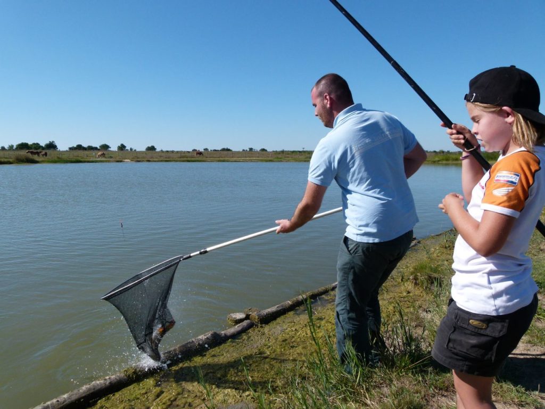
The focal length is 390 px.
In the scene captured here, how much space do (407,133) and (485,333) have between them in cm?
166

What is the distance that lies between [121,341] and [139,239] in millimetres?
5324

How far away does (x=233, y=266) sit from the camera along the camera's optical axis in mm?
7926

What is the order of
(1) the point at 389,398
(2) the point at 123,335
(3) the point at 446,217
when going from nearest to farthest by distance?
(1) the point at 389,398, (2) the point at 123,335, (3) the point at 446,217

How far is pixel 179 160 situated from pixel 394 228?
6959cm

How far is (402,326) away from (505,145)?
1892mm

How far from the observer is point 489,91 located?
1786 millimetres

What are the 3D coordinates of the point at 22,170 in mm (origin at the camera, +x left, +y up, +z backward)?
(23170, 3127, -36156)

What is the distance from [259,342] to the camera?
456 cm

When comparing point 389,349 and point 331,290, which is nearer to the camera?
point 389,349

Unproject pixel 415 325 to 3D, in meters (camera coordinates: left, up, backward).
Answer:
(-1.51, -1.27, -4.10)

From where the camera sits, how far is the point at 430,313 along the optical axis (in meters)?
4.30

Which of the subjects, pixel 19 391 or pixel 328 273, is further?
pixel 328 273

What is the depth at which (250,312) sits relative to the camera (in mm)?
5426

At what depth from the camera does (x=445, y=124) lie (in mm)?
2584

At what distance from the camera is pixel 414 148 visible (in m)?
3.04

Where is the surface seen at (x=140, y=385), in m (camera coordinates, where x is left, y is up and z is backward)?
(1.30, -1.80, -3.87)

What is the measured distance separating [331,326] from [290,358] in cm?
81

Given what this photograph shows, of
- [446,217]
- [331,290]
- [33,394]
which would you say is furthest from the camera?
[446,217]

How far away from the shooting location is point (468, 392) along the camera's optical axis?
1928mm

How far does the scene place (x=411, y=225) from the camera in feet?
9.02

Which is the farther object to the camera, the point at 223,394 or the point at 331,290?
the point at 331,290

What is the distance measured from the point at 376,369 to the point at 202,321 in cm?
329
